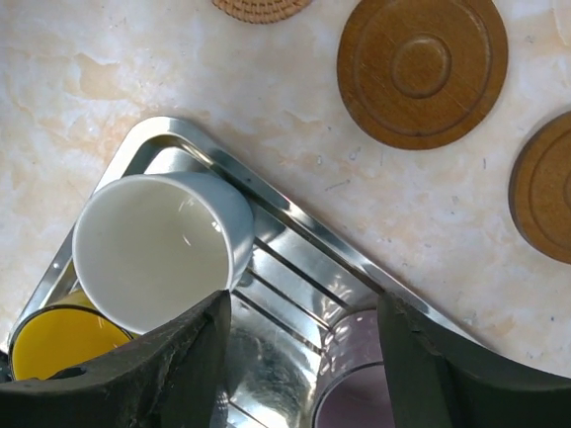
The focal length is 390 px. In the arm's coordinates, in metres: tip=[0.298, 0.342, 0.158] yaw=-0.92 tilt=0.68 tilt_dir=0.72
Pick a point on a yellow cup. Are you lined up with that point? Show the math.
Yellow cup: pixel (56, 341)
Going straight down, the gripper lands at: (316, 231)
Offset right in the picture ≈ -0.150 m
Offset up in the picture ≈ -0.055 m
Picture right, in the arm's axes = (cos(yaw), sin(yaw)) = (cos(-0.92), sin(-0.92)) = (0.606, -0.796)
Picture up, in the arm's axes = (-sin(yaw), cos(yaw)) = (0.796, 0.606)
Move = offset right * picture right + offset up * picture up = -0.150 * (0.606, -0.796) + (-0.055) * (0.796, 0.606) = (-0.135, 0.086) m
New position = tip + move = (0.298, 0.342) + (-0.135, 0.086) = (0.163, 0.428) m
Distance to move = sqrt((-0.135)^2 + 0.086^2) = 0.160 m
Lined up (within 0.02 m)? 0.160 >= 0.02, so no
